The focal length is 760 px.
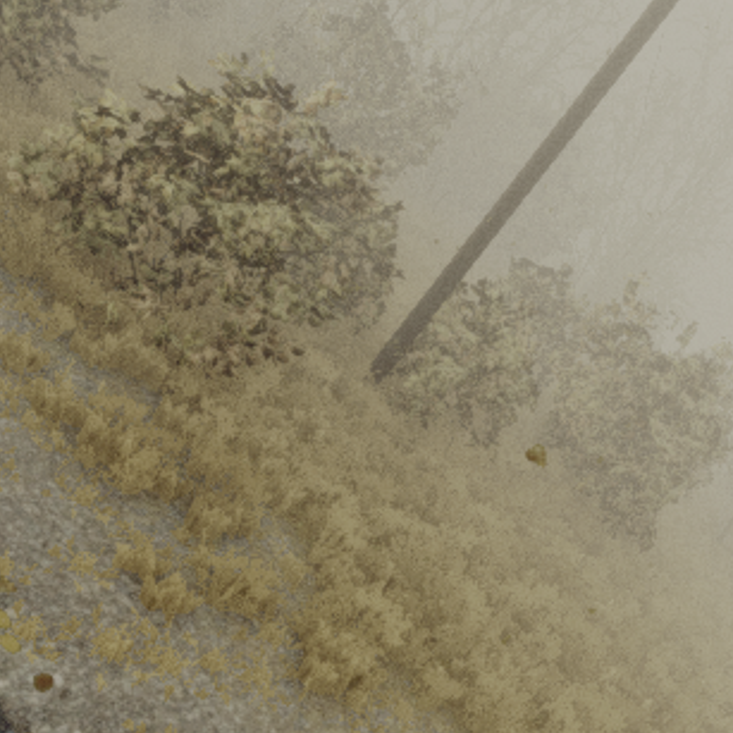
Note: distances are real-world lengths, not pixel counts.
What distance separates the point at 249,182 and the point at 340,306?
14.5 ft

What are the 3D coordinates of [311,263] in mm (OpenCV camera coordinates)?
(-665, -1285, 11249)

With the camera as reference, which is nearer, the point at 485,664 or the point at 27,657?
the point at 27,657

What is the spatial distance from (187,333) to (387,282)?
358cm

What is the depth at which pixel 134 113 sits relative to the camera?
933 centimetres

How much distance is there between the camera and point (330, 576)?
23.8 ft

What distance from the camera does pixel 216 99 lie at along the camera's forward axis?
8085 mm

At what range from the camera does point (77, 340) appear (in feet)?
26.4

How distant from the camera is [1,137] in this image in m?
10.5

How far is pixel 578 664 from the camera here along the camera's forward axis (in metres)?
8.62

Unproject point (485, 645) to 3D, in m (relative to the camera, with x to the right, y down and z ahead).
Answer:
(1.26, 2.94, 7.55)

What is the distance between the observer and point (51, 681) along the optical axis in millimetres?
4765

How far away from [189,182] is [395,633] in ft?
16.7

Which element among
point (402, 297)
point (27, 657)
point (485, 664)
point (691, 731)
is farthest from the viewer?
point (402, 297)

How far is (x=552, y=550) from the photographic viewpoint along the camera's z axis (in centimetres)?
1065

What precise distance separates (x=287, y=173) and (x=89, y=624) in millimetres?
5493

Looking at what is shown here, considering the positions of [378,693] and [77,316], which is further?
[77,316]

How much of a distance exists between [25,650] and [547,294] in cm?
1311

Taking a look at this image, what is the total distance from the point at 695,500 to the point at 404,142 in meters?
11.5

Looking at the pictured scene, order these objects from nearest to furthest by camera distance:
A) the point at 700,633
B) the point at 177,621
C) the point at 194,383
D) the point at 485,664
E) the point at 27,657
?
the point at 27,657
the point at 177,621
the point at 485,664
the point at 194,383
the point at 700,633

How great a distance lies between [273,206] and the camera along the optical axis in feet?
27.5

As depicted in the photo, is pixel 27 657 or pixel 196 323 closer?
pixel 27 657

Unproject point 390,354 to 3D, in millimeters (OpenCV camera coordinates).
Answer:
(416, -85, 11535)
